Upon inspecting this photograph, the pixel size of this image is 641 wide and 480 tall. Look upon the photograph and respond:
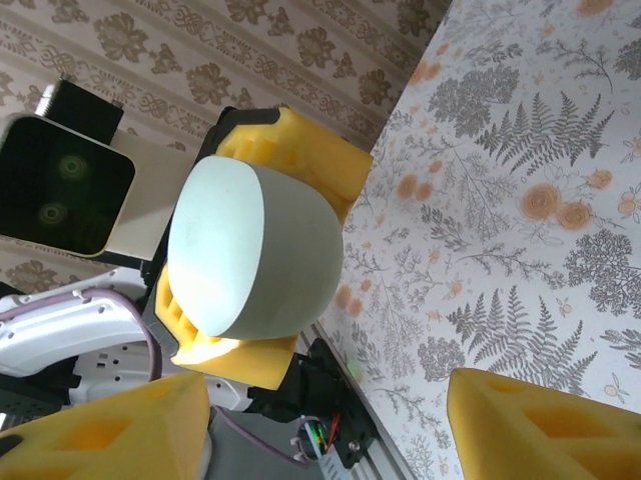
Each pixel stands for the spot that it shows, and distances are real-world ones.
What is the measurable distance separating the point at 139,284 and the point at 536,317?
36.0 cm

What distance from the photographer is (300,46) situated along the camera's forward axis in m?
0.669

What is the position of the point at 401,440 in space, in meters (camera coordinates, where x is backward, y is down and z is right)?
(-0.456, 0.236, 0.091)

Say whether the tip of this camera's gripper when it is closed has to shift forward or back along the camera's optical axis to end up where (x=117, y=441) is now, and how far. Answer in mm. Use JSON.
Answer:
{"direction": "back", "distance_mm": 32}

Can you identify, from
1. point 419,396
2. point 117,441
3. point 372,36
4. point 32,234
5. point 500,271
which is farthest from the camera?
point 372,36

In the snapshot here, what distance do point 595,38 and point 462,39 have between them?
0.729 ft

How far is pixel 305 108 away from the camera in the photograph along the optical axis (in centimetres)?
71.6

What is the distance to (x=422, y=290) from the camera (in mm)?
504

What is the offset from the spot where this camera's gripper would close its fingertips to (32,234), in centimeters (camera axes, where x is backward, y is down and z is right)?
(-6.5, -3.8, -12.0)

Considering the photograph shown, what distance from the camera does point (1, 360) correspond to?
1.093 feet

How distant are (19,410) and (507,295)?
500 millimetres

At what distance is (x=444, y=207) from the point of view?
51.9 centimetres

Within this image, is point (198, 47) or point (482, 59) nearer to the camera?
point (482, 59)

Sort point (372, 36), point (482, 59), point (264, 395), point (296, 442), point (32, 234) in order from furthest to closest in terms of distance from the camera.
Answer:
1. point (372, 36)
2. point (296, 442)
3. point (482, 59)
4. point (264, 395)
5. point (32, 234)

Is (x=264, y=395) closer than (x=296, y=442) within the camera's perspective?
Yes

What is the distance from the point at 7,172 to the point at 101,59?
0.531m

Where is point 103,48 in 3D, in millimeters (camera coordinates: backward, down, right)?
(-571, -283, -325)

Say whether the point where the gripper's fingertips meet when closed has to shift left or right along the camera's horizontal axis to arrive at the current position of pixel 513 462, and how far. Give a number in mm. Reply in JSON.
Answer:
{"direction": "right", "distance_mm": 30}

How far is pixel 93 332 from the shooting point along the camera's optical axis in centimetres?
31.4

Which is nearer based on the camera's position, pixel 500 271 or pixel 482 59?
pixel 500 271

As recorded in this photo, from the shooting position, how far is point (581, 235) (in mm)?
362

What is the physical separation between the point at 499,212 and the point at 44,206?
42.6 centimetres

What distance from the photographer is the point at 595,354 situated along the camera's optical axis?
1.059 ft

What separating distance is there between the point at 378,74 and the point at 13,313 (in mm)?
665

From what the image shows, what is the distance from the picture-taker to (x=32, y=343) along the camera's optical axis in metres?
0.323

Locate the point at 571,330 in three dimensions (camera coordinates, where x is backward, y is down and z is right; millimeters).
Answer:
(-344, 81, 220)

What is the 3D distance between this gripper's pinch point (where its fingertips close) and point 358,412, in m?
0.467
